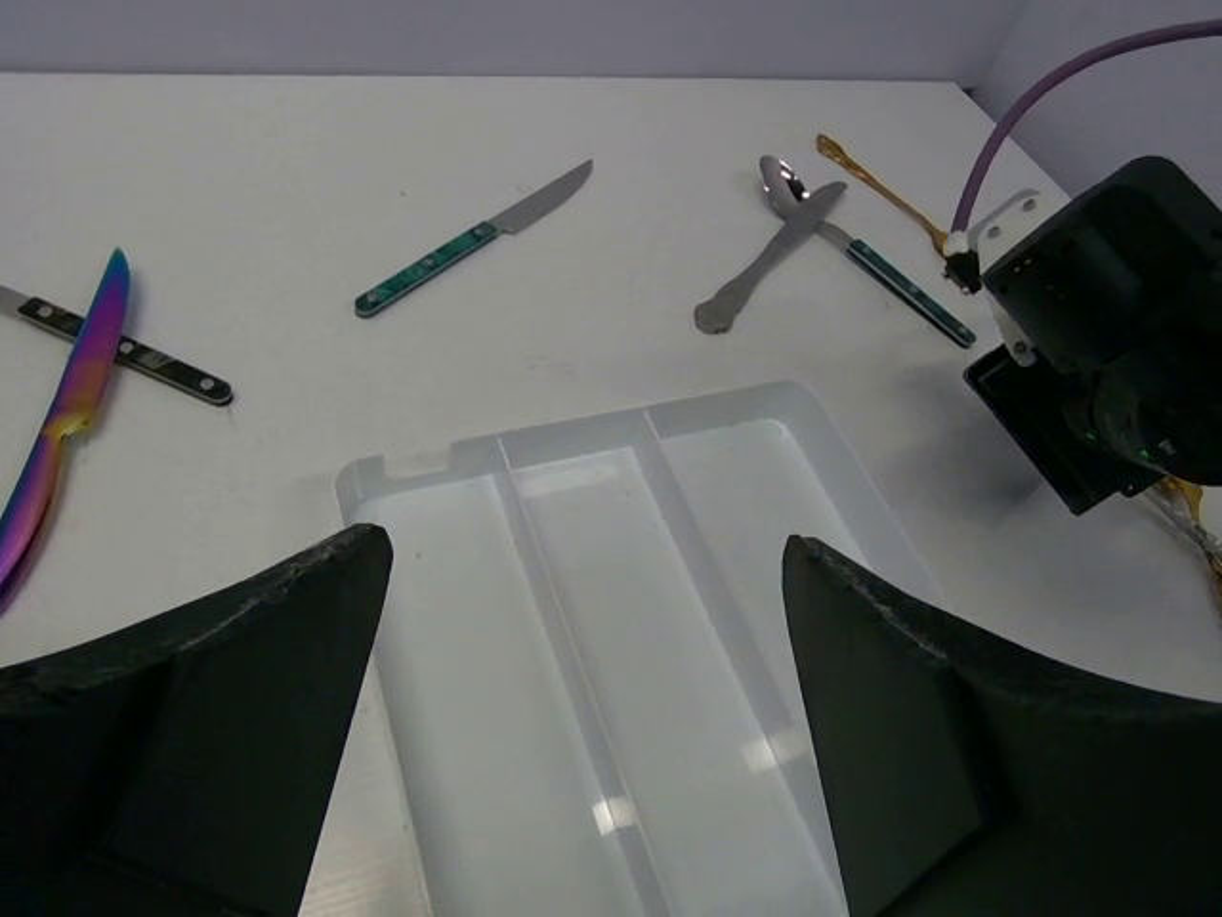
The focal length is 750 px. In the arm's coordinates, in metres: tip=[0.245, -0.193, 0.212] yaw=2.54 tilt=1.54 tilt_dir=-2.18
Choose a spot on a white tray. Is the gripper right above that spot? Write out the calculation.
White tray: pixel (583, 660)
Going straight down, the gripper lands at: (482, 795)
Error right in the picture ≈ 0.039 m
Error up in the picture ≈ 0.060 m
Picture right, in the arm's axes = (cos(yaw), sin(yaw)) = (cos(2.54), sin(2.54)) = (-0.824, 0.566)
Picture up, in the arm's axes = (-sin(yaw), cos(yaw)) = (-0.566, -0.824)
Move = error right × picture right + error up × picture up = 0.039 × (-0.824, 0.566) + 0.060 × (-0.566, -0.824) = (-0.066, -0.027) m
Target = tip + move = (0.245, -0.193) + (-0.066, -0.027) = (0.179, -0.220) m
Length of the move = √((-0.066)² + (-0.027)²) = 0.071 m
Lined up (within 0.02 m)? 0.071 ≥ 0.02, so no
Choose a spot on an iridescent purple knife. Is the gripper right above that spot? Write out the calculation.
Iridescent purple knife: pixel (83, 383)
Going straight down, the gripper lands at: (482, 795)
Error right in the picture ≈ -0.214 m
Error up in the picture ≈ 0.170 m
Picture right, in the arm's axes = (cos(yaw), sin(yaw)) = (cos(2.54), sin(2.54)) = (-0.824, 0.566)
Picture up, in the arm's axes = (-sin(yaw), cos(yaw)) = (-0.566, -0.824)
Move = error right × picture right + error up × picture up = -0.214 × (-0.824, 0.566) + 0.170 × (-0.566, -0.824) = (0.080, -0.261) m
Target = tip + move = (0.245, -0.193) + (0.080, -0.261) = (0.325, -0.454) m
Length of the move = √(0.080² + (-0.261)²) = 0.273 m
Lined up (within 0.02 m)? 0.273 ≥ 0.02, so no
